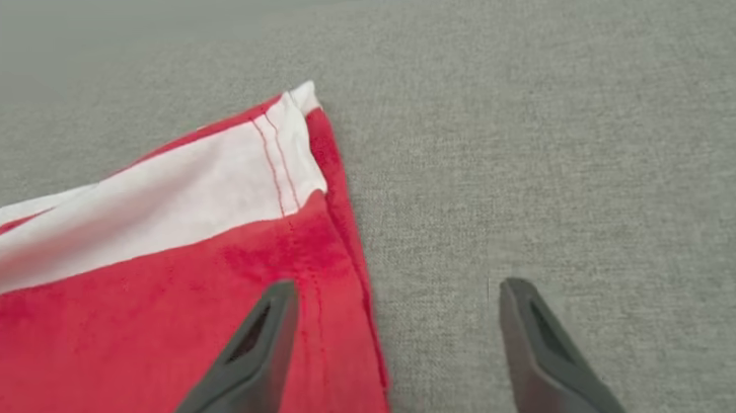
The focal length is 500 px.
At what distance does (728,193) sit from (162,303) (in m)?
0.172

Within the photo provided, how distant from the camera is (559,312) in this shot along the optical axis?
5.02 inches

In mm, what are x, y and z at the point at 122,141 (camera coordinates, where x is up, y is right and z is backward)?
(29, -109, -230)

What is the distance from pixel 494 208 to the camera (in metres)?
0.154

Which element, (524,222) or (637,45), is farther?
(637,45)

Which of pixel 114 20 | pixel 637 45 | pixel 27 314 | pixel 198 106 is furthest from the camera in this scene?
pixel 114 20

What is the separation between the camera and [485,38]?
0.711ft

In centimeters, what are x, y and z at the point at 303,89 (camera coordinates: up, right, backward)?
(4.4, -2.4, -19.3)

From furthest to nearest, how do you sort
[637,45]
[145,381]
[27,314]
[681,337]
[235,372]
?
[637,45], [27,314], [145,381], [681,337], [235,372]

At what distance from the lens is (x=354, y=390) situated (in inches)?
4.87

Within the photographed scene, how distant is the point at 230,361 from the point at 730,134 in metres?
0.159

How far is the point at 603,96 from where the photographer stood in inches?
6.86

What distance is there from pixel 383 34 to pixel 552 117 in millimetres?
101

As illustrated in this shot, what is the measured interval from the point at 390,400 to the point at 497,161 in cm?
8.6

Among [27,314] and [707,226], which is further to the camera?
[27,314]

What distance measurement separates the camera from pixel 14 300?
0.168 metres

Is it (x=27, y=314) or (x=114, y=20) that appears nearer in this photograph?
(x=27, y=314)

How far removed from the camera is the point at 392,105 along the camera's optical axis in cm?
19.9

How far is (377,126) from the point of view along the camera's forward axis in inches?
7.56

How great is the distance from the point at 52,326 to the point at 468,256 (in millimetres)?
134

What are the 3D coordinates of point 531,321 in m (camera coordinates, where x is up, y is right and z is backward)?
(-0.021, 0.030, -0.088)

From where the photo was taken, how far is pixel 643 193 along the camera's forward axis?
14.4cm

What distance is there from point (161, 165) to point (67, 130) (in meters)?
0.109
